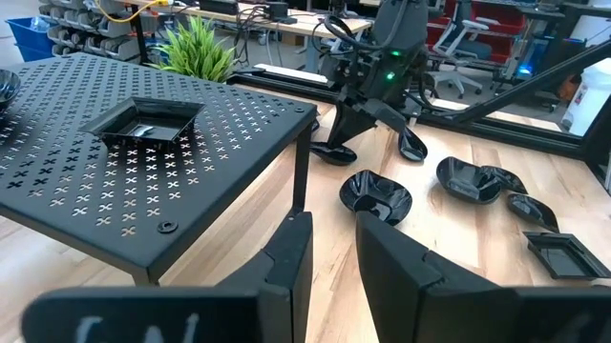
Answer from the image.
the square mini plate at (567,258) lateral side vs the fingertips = Right.
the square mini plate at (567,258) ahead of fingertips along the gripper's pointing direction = 0.187 meters.
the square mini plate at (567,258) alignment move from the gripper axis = Right: 0.273 meters, down: 0.145 meters.
